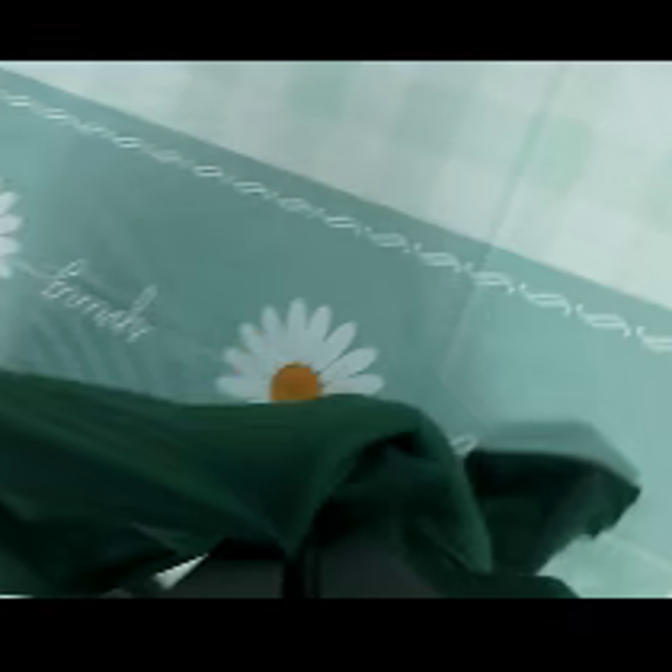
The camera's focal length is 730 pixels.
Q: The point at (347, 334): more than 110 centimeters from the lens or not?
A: No.
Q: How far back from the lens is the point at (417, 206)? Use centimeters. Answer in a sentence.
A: In camera coordinates, the point at (417, 206) has a depth of 48.1 centimeters.
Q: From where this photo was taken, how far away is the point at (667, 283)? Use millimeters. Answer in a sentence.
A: Looking through the camera, the point at (667, 283) is about 441 millimeters away.
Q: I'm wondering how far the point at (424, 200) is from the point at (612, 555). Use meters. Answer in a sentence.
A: Taking depth into account, the point at (612, 555) and the point at (424, 200) are 0.246 meters apart.
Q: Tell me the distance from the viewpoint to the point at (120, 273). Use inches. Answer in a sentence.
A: The point at (120, 273) lies at roughly 21.2 inches from the camera.
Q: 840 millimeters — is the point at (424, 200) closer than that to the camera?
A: Yes.
